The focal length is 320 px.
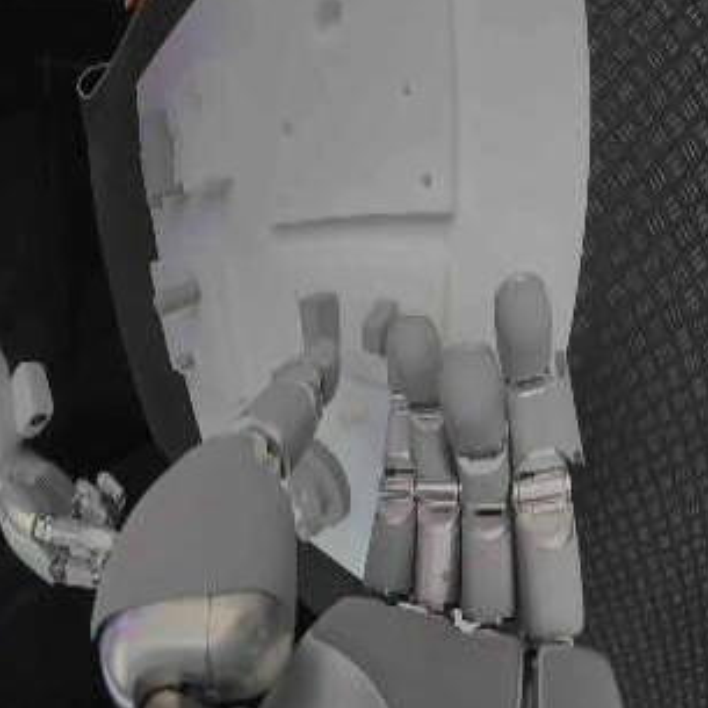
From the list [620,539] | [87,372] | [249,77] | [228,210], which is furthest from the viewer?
[87,372]

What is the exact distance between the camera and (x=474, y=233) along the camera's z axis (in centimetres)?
12.3

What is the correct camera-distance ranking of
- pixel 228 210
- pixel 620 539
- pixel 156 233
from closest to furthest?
pixel 620 539 < pixel 228 210 < pixel 156 233

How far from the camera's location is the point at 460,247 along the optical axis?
0.418 feet

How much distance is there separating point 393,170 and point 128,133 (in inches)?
15.69

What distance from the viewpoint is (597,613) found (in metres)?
0.119

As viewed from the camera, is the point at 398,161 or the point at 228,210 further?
the point at 228,210

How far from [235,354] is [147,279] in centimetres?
25.0

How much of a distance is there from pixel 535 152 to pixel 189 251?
0.274 m

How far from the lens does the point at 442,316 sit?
132 millimetres

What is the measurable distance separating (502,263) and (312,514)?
0.180 m

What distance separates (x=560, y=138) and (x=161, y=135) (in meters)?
0.277

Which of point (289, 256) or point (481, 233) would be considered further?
point (289, 256)

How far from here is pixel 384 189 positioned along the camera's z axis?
0.133 meters

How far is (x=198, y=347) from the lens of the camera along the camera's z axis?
28.3 centimetres

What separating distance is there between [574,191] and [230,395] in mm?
278

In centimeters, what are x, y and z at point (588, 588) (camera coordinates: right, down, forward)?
(13.0, 9.7, 12.1)

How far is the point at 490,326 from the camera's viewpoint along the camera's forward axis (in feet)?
0.416

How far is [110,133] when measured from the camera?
355 millimetres

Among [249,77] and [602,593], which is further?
[249,77]

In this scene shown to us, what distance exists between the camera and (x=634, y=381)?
0.096 m

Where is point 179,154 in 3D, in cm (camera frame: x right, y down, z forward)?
(-13.8, -13.4, 21.7)

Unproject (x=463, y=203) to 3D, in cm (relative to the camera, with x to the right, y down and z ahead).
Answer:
(4.4, -5.1, 12.2)
